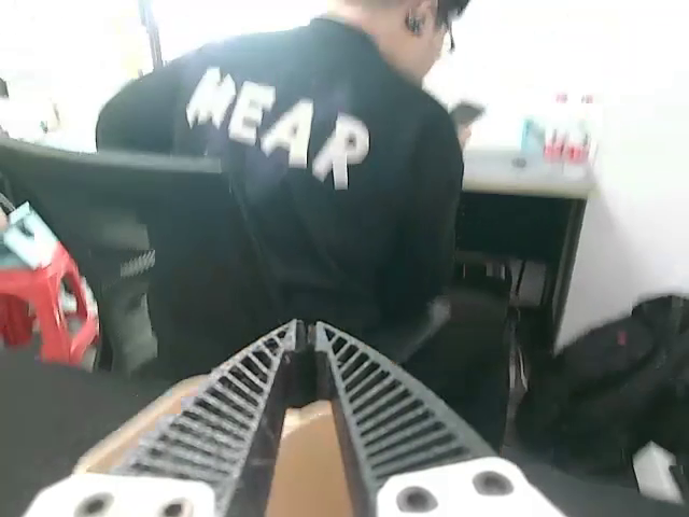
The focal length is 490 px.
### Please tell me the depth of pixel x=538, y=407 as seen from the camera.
Roughly 1165 millimeters

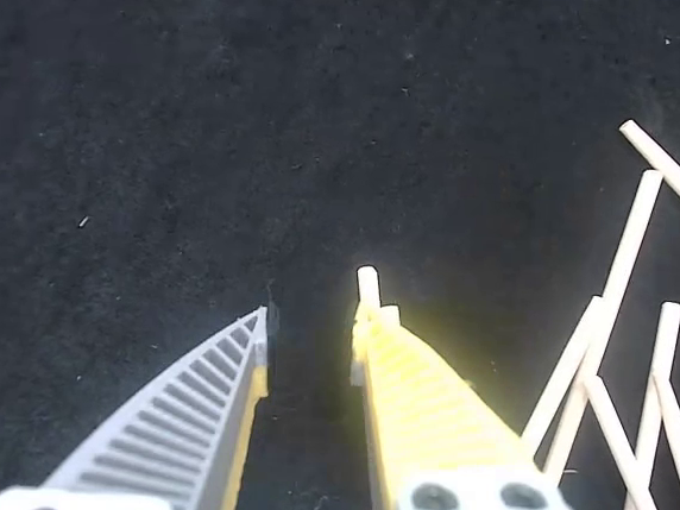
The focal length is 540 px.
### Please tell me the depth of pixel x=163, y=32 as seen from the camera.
Roughly 153 millimeters

